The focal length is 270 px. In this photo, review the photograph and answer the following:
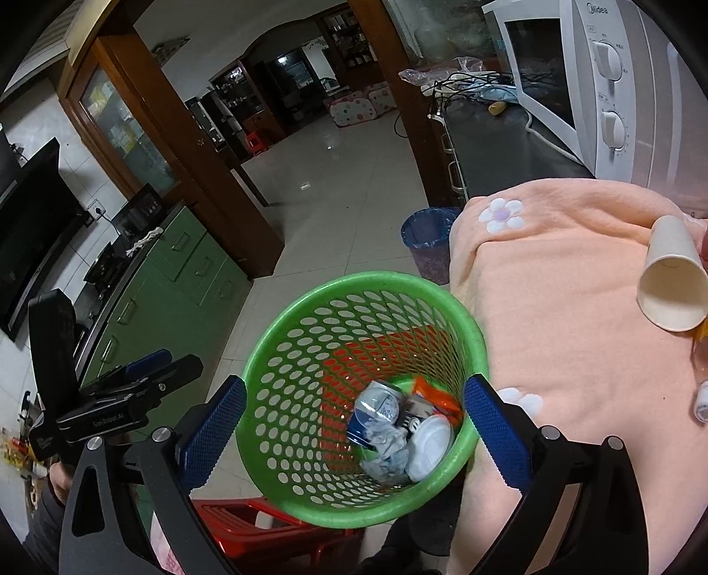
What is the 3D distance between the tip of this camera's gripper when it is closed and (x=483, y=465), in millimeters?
109

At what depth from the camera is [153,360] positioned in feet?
0.72

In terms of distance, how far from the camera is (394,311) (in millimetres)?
329

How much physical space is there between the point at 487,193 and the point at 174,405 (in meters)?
1.51

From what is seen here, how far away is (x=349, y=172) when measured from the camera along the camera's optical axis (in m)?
2.24

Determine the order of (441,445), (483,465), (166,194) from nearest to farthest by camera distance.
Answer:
(483,465), (441,445), (166,194)

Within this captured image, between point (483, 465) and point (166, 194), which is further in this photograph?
point (166, 194)

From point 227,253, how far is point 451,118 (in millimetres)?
1462

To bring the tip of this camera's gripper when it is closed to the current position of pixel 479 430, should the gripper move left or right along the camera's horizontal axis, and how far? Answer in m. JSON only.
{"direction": "right", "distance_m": 0.048}

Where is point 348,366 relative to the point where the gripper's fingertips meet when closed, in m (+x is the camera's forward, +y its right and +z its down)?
(0.287, -0.010, 0.064)

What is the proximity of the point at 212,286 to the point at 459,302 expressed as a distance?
1.48 meters

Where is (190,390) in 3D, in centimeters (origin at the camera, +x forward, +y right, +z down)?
(121.5, -87.0, 47.5)

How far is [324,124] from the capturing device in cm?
392.3

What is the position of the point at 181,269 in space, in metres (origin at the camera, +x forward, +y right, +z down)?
(1.213, -0.901, -0.172)

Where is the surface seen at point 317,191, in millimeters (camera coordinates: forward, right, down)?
(2227, -314, -963)

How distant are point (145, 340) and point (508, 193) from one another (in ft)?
4.63

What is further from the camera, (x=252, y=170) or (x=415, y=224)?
(x=252, y=170)

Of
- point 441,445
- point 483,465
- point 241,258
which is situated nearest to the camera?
point 483,465

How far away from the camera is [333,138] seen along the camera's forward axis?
3.17 metres

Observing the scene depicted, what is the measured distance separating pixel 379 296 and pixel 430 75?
73.3cm

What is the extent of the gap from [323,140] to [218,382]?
329.5 centimetres

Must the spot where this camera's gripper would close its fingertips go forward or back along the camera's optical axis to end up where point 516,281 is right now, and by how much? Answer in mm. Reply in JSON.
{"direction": "forward", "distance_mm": 64}

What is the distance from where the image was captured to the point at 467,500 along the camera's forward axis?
0.453 ft

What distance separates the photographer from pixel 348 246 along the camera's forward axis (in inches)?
61.85

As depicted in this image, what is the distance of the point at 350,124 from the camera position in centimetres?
333.3

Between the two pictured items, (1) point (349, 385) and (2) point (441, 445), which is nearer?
(2) point (441, 445)

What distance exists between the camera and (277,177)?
293.6cm
